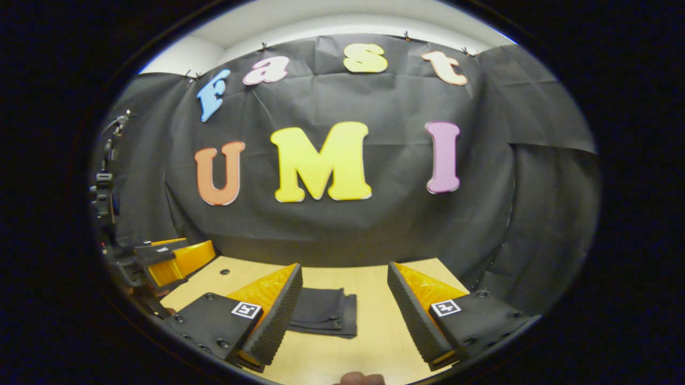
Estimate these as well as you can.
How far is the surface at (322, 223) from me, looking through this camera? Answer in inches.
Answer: 24.7 in from the camera.
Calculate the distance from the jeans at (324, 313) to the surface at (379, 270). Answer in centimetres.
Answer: It's about 35.2 cm.
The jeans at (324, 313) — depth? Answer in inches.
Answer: 15.3 in, roughly.
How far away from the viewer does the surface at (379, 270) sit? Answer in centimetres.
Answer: 67.1 cm or so.
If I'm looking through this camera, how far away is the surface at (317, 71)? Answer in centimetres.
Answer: It's 57.4 cm away.
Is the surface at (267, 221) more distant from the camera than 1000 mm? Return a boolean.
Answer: False
